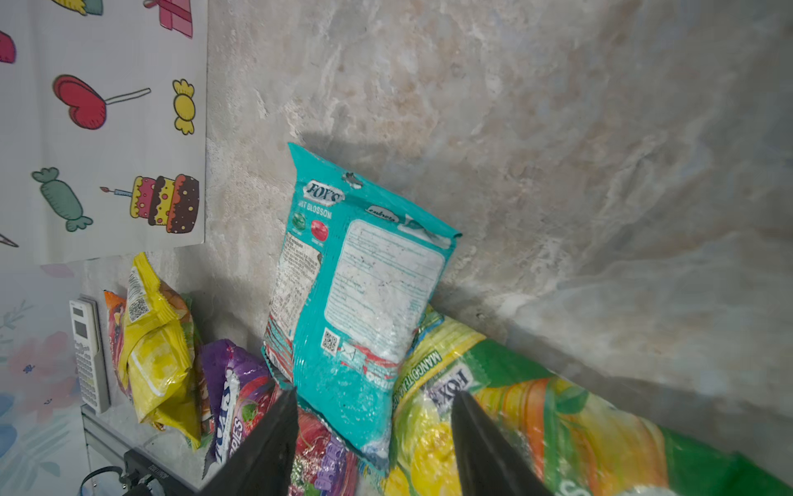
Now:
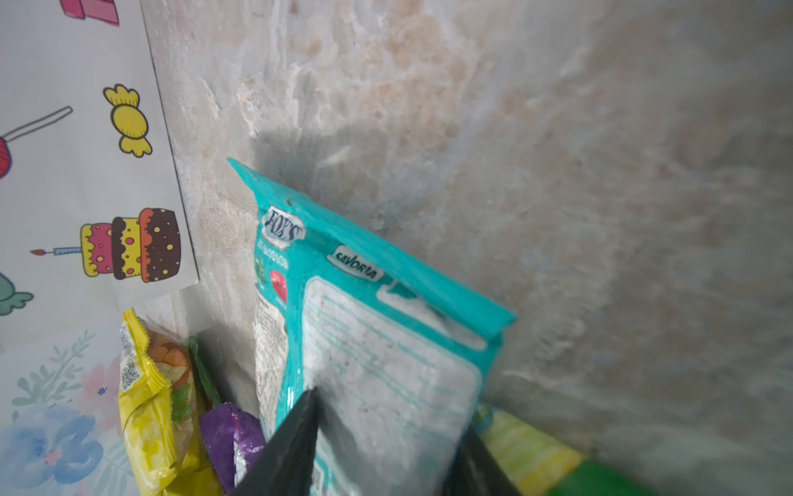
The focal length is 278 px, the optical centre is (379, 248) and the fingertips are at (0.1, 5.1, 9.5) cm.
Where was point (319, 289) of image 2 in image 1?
[359, 225]
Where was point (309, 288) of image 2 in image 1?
[352, 225]
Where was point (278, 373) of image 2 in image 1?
[305, 289]
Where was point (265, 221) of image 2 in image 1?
[306, 190]
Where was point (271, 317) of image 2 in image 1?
[302, 254]
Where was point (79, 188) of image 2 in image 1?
[142, 149]
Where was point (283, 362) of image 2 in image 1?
[311, 280]
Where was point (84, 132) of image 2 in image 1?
[153, 108]
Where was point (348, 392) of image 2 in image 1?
[372, 278]
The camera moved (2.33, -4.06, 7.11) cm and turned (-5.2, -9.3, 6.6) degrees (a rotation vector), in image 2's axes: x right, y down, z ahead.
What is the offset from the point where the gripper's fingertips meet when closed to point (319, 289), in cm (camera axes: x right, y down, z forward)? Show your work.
In image 1: (359, 225)
Lens distortion: small
Without the rotation = (359, 225) rotated by (5.2, 9.3, -6.6) degrees = (400, 199)
Parallax in y = 199 − 289 = -90 px
Pixels from centre = 199 − 248 = -49 px
Depth = (focal length × move down − pixels from centre × move ahead) ÷ parallax = (278 × (-4.06) − (-49) × 7.11) ÷ (-90) = (-1128.68 − (-348.39)) ÷ (-90) = -780.29 ÷ (-90) = 8.7 cm
Right of the camera = (x − centre x) × depth ÷ focal length = (319 − 379) × 8.7 ÷ 278 = -1.9 cm
Down from the camera = (y − centre y) × depth ÷ focal length = (289 − 248) × 8.7 ÷ 278 = 1.3 cm
Offset = (right, down, depth) − fingertips = (-1.9, 1.3, 8.7) − (0.1, 5.1, 9.5) = (-2.0, -3.8, -0.8) cm
If I closed now, would that point be between the fingertips? no
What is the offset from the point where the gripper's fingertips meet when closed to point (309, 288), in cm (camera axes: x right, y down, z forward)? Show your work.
In image 1: (352, 225)
Lens distortion: small
Without the rotation = (352, 225) rotated by (5.2, 9.3, -6.6) degrees = (393, 200)
Parallax in y = 200 − 288 = -88 px
Pixels from centre = 200 − 248 = -48 px
Depth = (focal length × move down − pixels from centre × move ahead) ÷ parallax = (278 × (-4.06) − (-48) × 7.11) ÷ (-88) = (-1128.68 − (-341.28)) ÷ (-88) = -787.4 ÷ (-88) = 8.9 cm
Right of the camera = (x − centre x) × depth ÷ focal length = (309 − 379) × 8.9 ÷ 278 = -2.2 cm
Down from the camera = (y − centre y) × depth ÷ focal length = (288 − 248) × 8.9 ÷ 278 = 1.3 cm
Offset = (right, down, depth) − fingertips = (-2.2, 1.3, 8.9) − (0.1, 5.1, 9.5) = (-2.3, -3.8, -0.6) cm
If I closed now, would that point be between the fingertips? no
